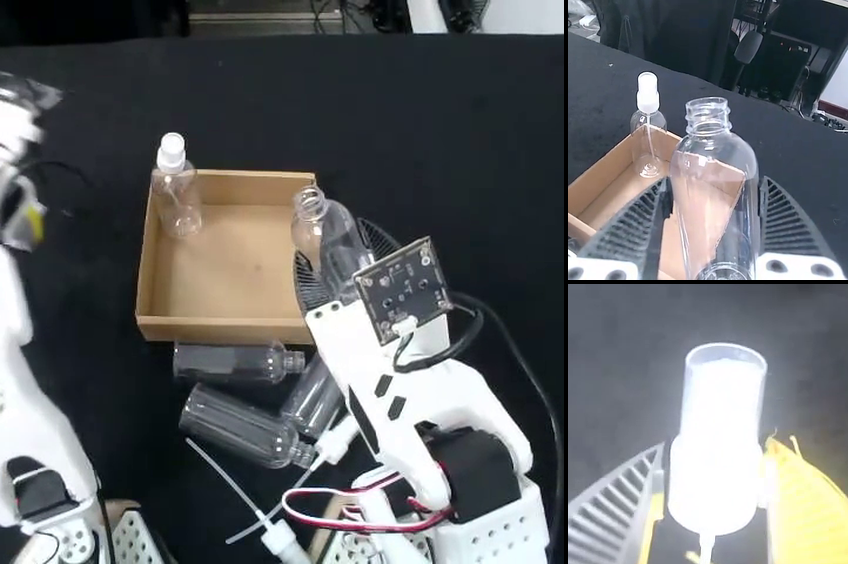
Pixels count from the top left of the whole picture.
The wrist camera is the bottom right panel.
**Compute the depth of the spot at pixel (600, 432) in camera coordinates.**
193 millimeters

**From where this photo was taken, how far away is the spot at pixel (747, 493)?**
125 millimeters

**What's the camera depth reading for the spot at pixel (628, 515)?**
102 millimeters

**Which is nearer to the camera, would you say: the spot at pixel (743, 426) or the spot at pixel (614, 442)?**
the spot at pixel (743, 426)

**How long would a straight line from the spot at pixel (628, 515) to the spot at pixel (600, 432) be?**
97 millimeters

